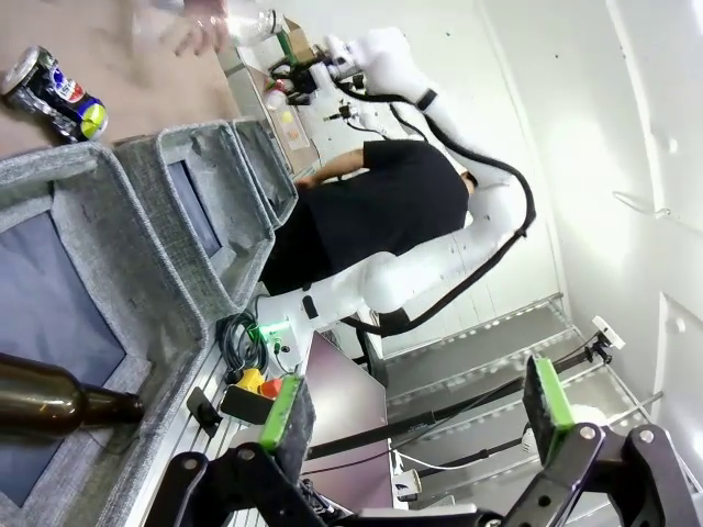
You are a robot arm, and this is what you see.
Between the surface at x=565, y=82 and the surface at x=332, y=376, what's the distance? about 2.395 meters
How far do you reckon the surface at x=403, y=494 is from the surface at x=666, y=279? about 1.996 meters
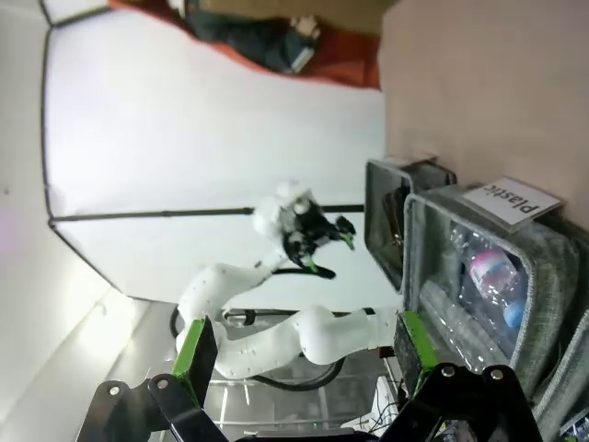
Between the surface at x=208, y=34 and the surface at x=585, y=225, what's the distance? about 1.120 meters
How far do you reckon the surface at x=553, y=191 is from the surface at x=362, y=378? about 3.824 meters
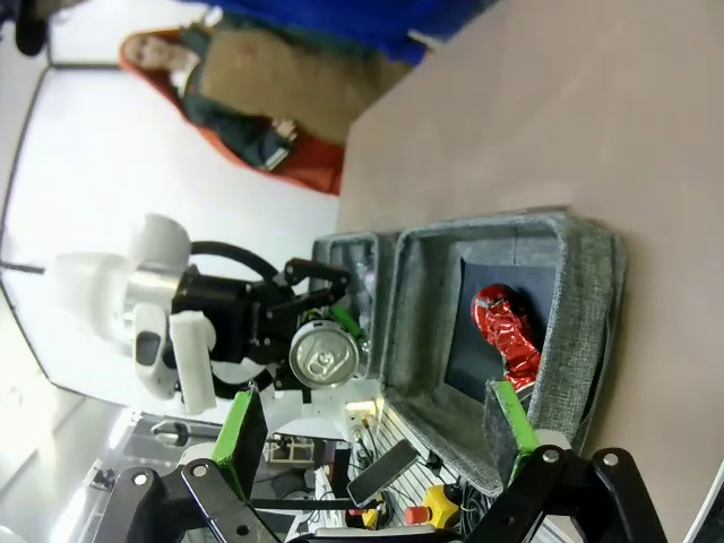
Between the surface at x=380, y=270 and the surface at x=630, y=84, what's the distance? about 0.394 meters
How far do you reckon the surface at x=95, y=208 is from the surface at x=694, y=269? about 1.797 meters
